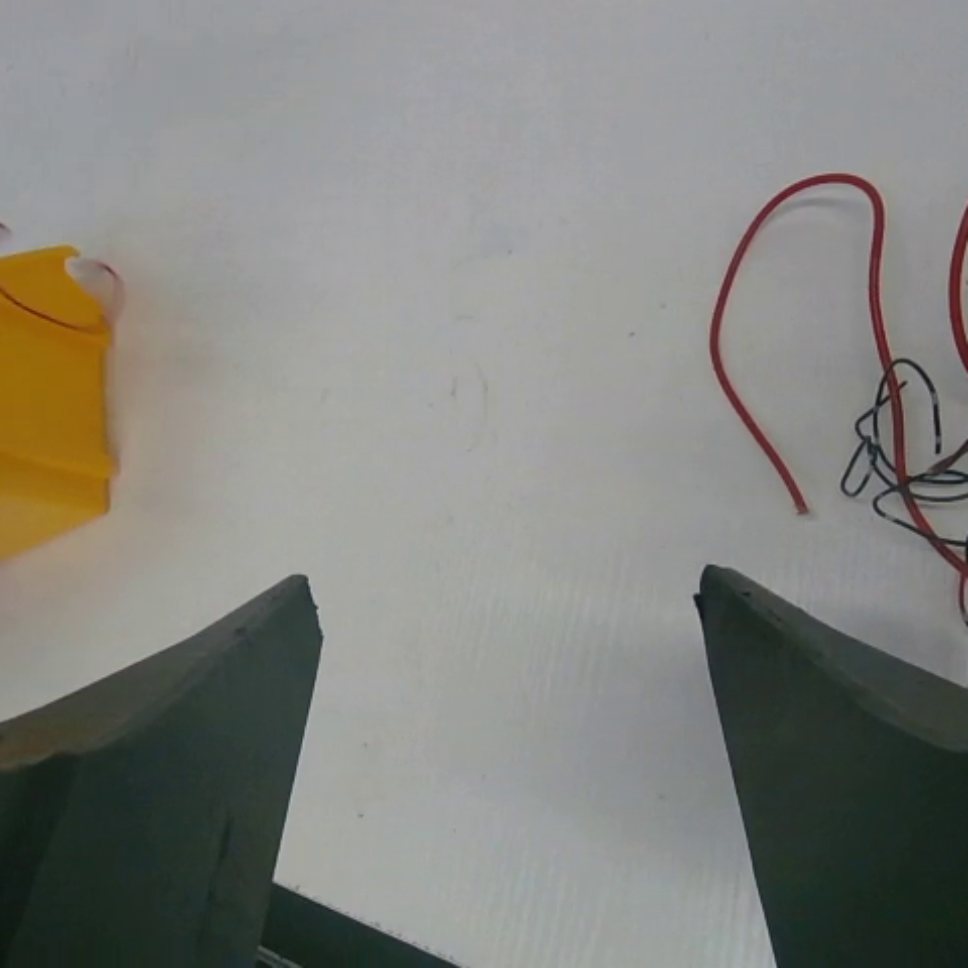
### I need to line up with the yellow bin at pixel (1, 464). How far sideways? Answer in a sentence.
The arm's lateral step to align the jaws with the yellow bin is 10.2 inches to the left.

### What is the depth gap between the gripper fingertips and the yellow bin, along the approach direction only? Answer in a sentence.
Only counting the approach direction, the yellow bin is forward of the fingertip plane by 7.1 inches.

